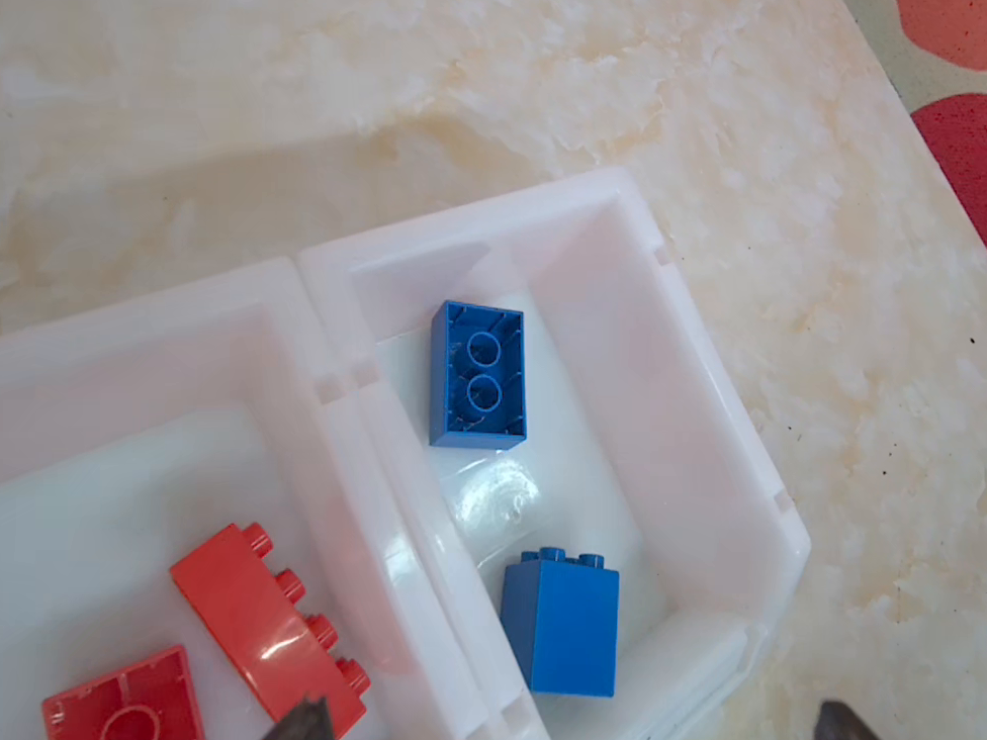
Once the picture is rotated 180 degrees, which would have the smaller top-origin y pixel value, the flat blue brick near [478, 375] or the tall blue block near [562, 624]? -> The tall blue block
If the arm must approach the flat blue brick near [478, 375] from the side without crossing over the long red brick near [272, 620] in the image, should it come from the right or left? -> Right
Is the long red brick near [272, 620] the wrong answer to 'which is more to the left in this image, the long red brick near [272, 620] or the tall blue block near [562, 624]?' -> No
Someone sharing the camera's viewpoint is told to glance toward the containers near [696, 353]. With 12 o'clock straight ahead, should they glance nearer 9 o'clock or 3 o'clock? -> 3 o'clock
